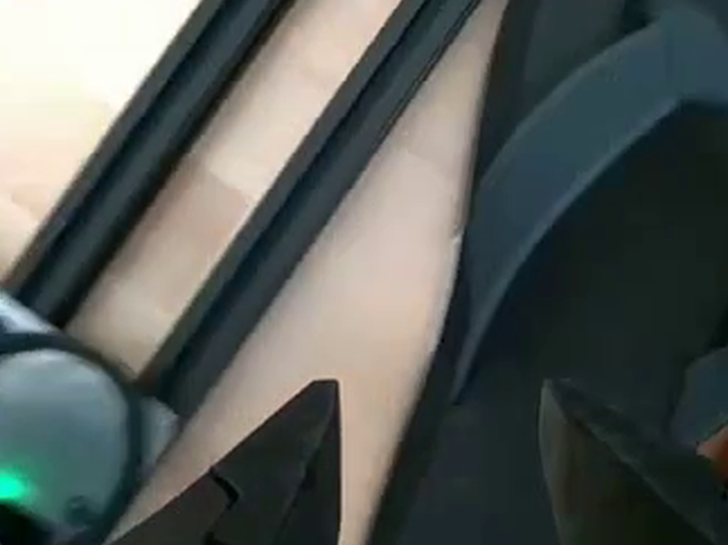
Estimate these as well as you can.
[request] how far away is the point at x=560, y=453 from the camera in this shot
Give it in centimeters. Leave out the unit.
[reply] 9.6
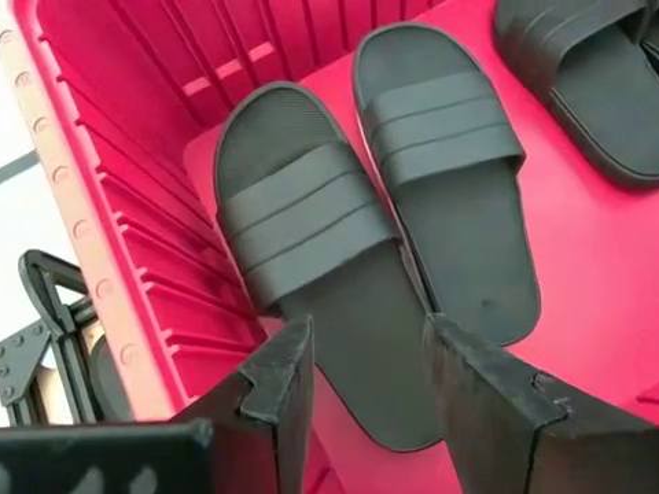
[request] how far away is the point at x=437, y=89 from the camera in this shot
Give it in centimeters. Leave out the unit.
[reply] 29.8
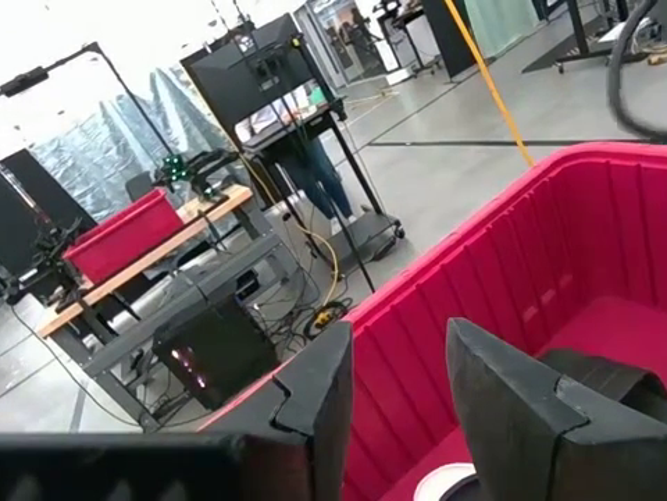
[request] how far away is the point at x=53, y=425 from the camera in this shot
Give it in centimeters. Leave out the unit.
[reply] 309.5
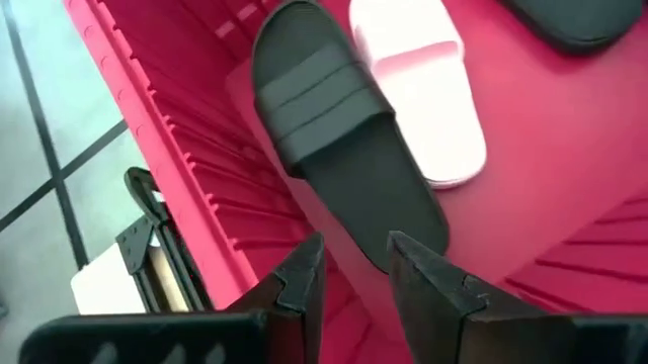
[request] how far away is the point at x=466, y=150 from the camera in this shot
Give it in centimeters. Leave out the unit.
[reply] 31.2
